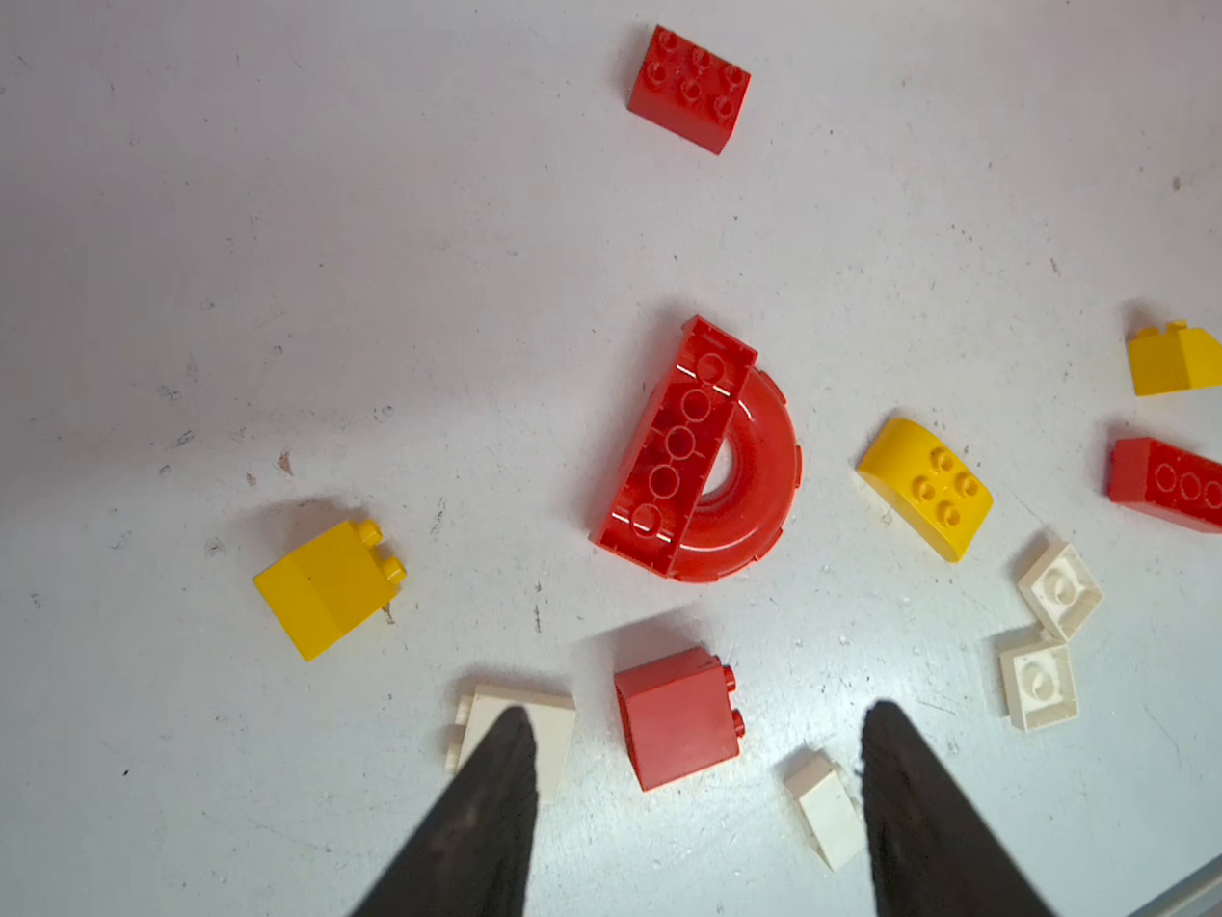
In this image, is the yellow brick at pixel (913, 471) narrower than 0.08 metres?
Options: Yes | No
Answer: Yes
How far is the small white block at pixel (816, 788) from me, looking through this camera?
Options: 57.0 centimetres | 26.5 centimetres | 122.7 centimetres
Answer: 26.5 centimetres
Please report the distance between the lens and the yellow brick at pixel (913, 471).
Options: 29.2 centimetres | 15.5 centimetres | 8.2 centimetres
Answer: 29.2 centimetres
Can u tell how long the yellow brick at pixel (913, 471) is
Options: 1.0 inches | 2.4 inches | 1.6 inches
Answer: 2.4 inches
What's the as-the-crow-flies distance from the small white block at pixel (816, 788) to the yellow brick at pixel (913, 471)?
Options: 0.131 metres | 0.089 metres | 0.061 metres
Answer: 0.131 metres
